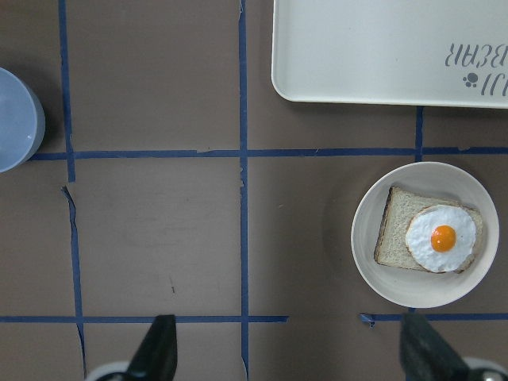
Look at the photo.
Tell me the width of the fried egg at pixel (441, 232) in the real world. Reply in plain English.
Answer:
In reality, the fried egg at pixel (441, 232) is 94 millimeters wide.
